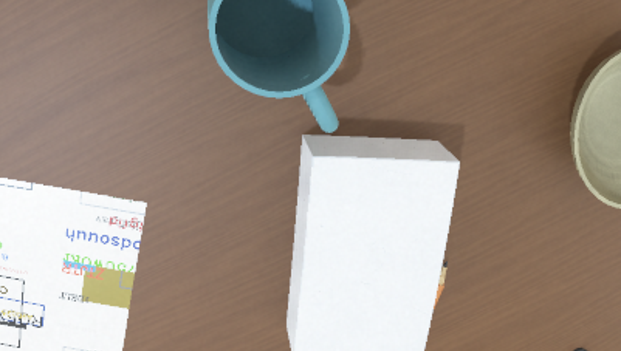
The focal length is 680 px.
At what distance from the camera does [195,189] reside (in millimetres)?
438

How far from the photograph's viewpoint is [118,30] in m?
0.396

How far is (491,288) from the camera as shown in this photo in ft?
1.633

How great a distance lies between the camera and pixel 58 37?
1.282 feet

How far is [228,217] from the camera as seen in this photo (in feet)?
1.469

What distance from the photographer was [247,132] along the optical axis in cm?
43.0

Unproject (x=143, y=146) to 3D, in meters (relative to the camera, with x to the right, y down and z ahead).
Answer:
(-0.106, -0.019, 0.423)

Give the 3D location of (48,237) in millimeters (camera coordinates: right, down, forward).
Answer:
(-176, 41, 433)

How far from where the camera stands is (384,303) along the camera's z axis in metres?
0.435

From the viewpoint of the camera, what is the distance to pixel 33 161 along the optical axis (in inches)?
16.31
